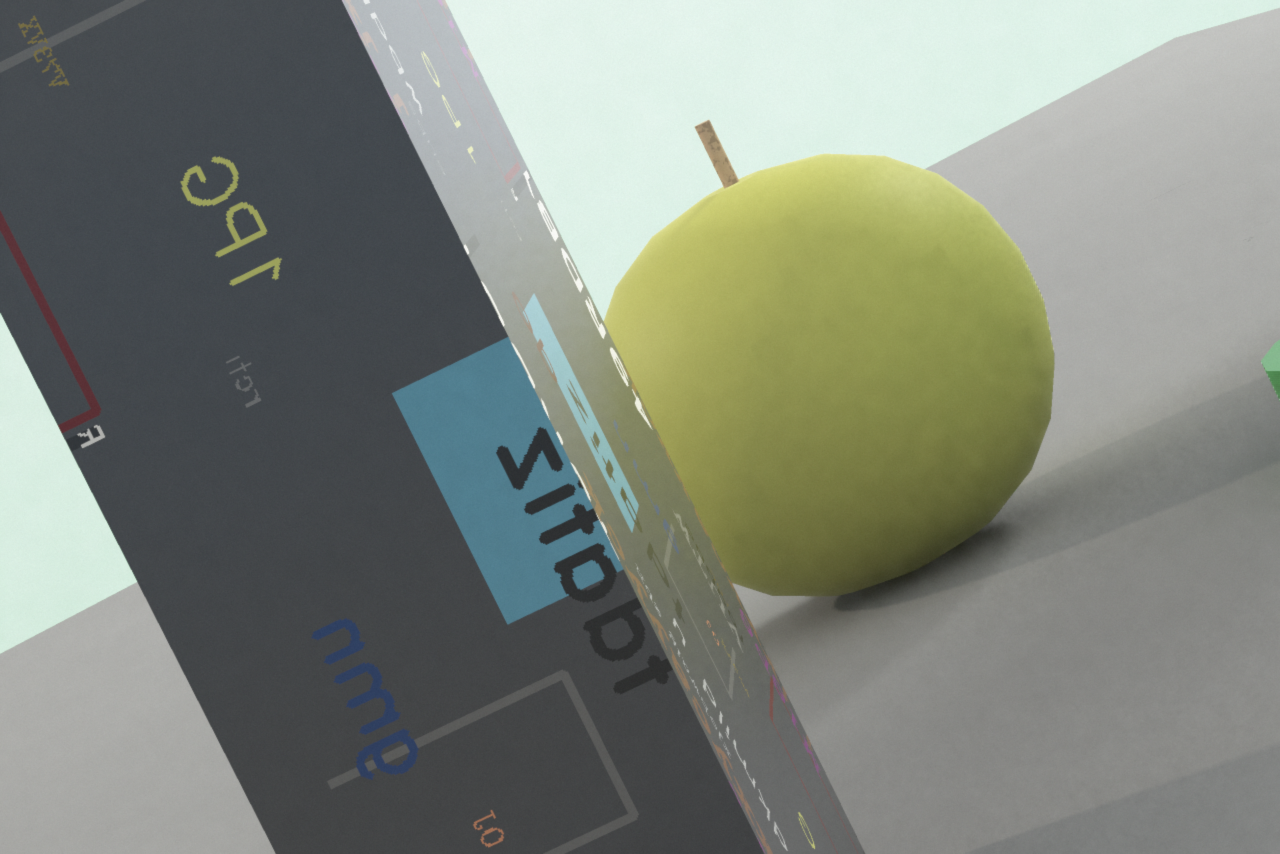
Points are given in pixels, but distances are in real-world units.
What is the direct line distance between point (653, 486) and point (856, 151)? Roughly is fine. Don't use digits.
Answer:
Three hundred four centimetres
camera to point (653, 486) distance pls
Roughly is fine. Don't use digits.
Answer:
Forty-one centimetres
What's nearer the camera in this picture, point (767, 722) or point (253, 232)?
Answer:
Point (253, 232)
